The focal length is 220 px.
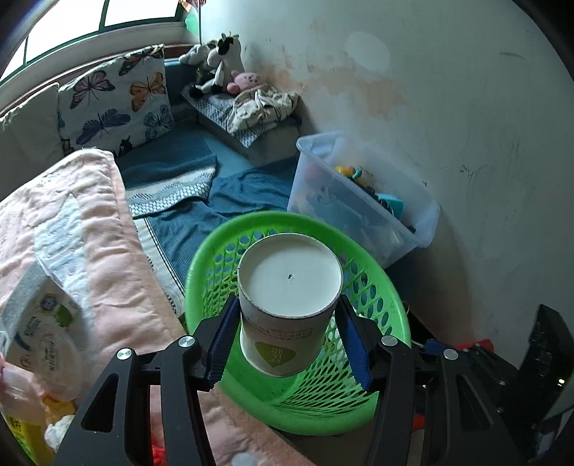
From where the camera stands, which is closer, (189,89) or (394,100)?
(394,100)

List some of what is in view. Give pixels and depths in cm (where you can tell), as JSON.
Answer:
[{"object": "white paper cup", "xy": [290, 287], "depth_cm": 10.0}, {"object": "green mesh basket", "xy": [380, 305]}]

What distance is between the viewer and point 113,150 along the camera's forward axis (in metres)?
0.68

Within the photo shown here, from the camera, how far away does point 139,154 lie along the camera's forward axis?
750mm

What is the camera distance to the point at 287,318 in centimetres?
9.1

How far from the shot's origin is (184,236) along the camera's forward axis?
0.58 metres

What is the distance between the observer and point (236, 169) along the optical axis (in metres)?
0.82

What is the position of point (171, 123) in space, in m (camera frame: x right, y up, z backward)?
(-0.578, 0.609, -0.882)

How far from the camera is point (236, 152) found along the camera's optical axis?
890 millimetres

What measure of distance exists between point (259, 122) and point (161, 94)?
0.56 meters

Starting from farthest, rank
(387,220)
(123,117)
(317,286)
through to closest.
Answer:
(123,117) → (387,220) → (317,286)

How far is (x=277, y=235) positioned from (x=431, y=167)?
0.73 m

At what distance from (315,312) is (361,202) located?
1.567 ft

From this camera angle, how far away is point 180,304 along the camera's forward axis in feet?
1.53

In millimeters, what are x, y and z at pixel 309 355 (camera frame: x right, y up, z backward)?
(14, -67, -120)

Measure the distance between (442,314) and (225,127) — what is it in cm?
126.4

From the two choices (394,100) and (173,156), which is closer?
(394,100)

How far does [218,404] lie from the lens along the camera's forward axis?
0.477 ft
